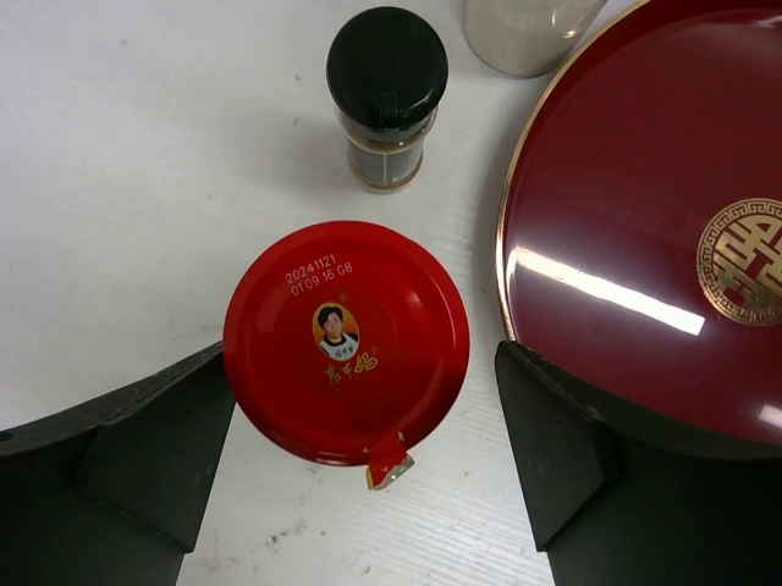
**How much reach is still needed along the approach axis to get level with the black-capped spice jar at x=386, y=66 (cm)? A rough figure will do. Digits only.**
8

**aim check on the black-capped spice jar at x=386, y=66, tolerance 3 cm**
no

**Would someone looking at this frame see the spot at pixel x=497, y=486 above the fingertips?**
no

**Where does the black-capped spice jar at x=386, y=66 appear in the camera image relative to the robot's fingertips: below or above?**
above

